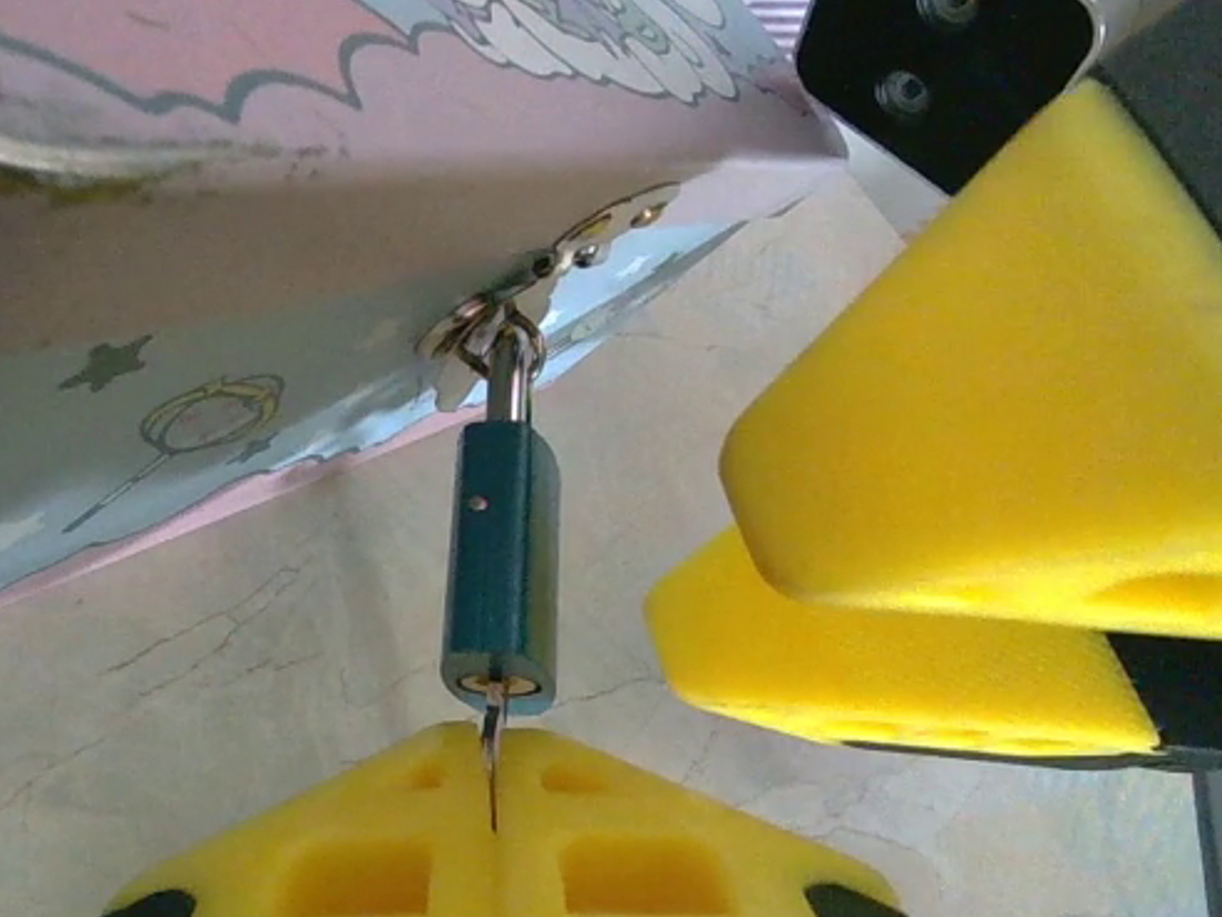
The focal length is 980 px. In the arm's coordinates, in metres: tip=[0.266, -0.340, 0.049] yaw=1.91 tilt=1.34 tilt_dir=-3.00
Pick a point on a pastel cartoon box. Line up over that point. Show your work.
Pastel cartoon box: at (83, 115)
Spot straight below the gripper: (495, 784)
Gap right in the picture ≈ -0.059 m
Gap up in the picture ≈ -0.002 m
Picture right, in the arm's axes = (cos(yaw), sin(yaw)) = (cos(1.91), sin(1.91)) = (-0.333, 0.943)
Picture up, in the arm's axes = (-sin(yaw), cos(yaw)) = (-0.943, -0.333)
Move = gap right × picture right + gap up × picture up = -0.059 × (-0.333, 0.943) + (-0.002) × (-0.943, -0.333) = (0.022, -0.055) m
New position = tip + move = (0.266, -0.340) + (0.022, -0.055) = (0.288, -0.395) m
Length of the move = √(0.022² + (-0.055)²) = 0.059 m
Lined up before moving (within 0.02 m)? 0.059 ≥ 0.02, so no
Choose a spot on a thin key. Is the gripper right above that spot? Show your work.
Thin key: at (490, 756)
Spot straight below the gripper: (495, 784)
Gap right in the picture ≈ -0.007 m
Gap up in the picture ≈ -0.003 m
Picture right, in the arm's axes = (cos(yaw), sin(yaw)) = (cos(1.91), sin(1.91)) = (-0.333, 0.943)
Picture up, in the arm's axes = (-sin(yaw), cos(yaw)) = (-0.943, -0.333)
Move = gap right × picture right + gap up × picture up = -0.007 × (-0.333, 0.943) + (-0.003) × (-0.943, -0.333) = (0.005, -0.006) m
New position = tip + move = (0.266, -0.340) + (0.005, -0.006) = (0.271, -0.346) m
Length of the move = √(0.005² + (-0.006)²) = 0.008 m
Lined up (within 0.02 m)? 0.008 < 0.02, so yes
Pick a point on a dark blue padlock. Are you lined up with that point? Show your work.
Dark blue padlock: at (502, 565)
Spot straight below the gripper: (495, 784)
Gap right in the picture ≈ -0.010 m
Gap up in the picture ≈ 0.014 m
Picture right, in the arm's axes = (cos(yaw), sin(yaw)) = (cos(1.91), sin(1.91)) = (-0.333, 0.943)
Picture up, in the arm's axes = (-sin(yaw), cos(yaw)) = (-0.943, -0.333)
Move = gap right × picture right + gap up × picture up = -0.010 × (-0.333, 0.943) + 0.014 × (-0.943, -0.333) = (-0.010, -0.014) m
New position = tip + move = (0.266, -0.340) + (-0.010, -0.014) = (0.256, -0.354) m
Length of the move = √((-0.010)² + (-0.014)²) = 0.017 m
Lined up (within 0.02 m)? 0.017 < 0.02, so yes
